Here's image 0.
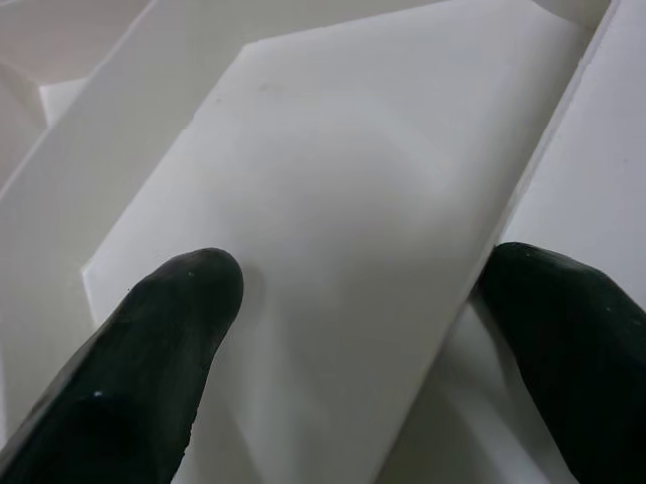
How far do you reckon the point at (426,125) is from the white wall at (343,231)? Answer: 4 cm
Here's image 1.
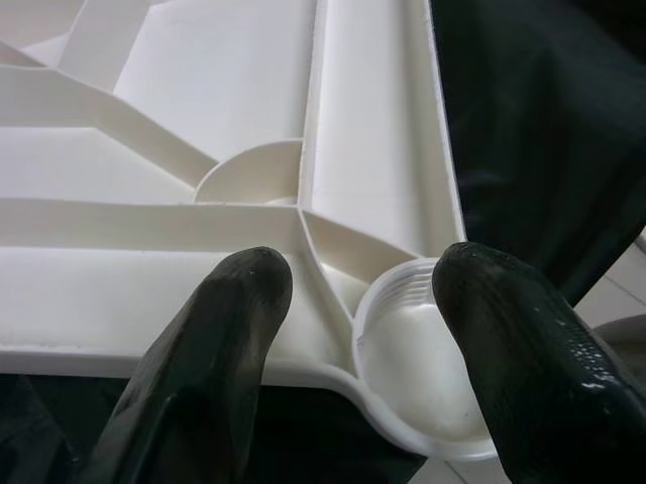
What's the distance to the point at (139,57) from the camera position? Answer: 21 cm
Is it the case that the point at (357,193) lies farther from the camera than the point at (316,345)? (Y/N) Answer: Y
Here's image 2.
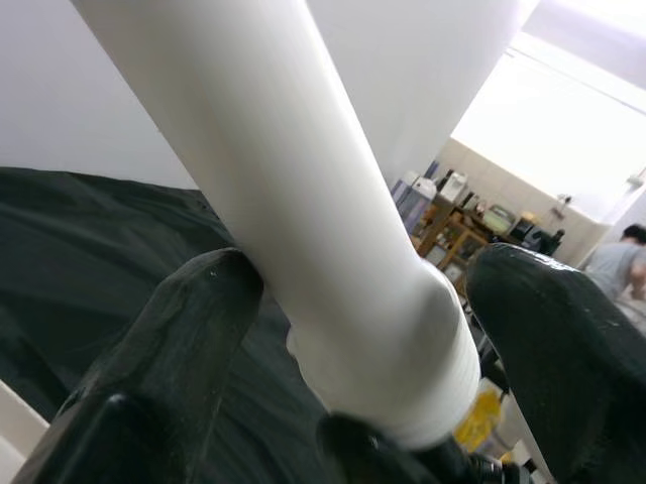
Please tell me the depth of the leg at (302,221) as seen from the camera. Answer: 8 cm
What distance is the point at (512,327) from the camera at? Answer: 8 cm
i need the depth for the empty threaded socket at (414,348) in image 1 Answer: 12 cm
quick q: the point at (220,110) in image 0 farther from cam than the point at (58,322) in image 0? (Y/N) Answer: Y
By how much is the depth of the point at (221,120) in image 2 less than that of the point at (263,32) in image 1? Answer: 15 cm
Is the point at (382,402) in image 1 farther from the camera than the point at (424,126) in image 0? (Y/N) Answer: N
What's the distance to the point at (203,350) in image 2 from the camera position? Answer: 6 cm
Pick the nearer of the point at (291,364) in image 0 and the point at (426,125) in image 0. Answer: The point at (291,364) in image 0
